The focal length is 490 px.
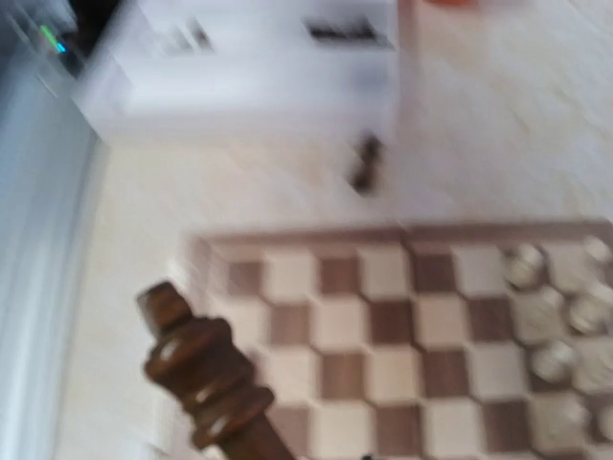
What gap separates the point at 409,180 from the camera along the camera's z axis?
14.27 inches

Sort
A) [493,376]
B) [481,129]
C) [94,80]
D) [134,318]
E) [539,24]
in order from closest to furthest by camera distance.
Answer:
[493,376] < [134,318] < [481,129] < [94,80] < [539,24]

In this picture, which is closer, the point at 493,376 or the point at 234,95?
the point at 493,376

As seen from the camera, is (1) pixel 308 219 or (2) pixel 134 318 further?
(1) pixel 308 219

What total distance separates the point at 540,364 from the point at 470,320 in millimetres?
47

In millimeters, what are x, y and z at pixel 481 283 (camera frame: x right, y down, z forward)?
(108, 32, 284)

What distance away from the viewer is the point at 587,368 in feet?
0.813

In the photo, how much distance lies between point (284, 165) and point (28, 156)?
24.9 centimetres

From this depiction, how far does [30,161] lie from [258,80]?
22.7cm

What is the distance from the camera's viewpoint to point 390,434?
0.244 m

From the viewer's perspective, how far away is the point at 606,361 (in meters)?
0.248

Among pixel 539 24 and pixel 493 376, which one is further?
pixel 539 24

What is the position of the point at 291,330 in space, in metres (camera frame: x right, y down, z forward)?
(-0.006, 0.058, 0.284)

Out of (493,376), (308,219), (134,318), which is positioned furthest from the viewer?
(308,219)

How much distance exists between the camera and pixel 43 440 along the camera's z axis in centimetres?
28.7

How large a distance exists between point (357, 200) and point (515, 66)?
8.41 inches

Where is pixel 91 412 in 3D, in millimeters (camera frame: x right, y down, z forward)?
(-138, 119, 294)

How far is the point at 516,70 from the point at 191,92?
30.2cm

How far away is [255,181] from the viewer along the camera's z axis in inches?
14.88

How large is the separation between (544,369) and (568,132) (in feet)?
0.721

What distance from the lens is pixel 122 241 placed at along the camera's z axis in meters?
0.363

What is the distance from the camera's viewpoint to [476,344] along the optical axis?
0.868 ft

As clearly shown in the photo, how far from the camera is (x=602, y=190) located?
1.112 feet
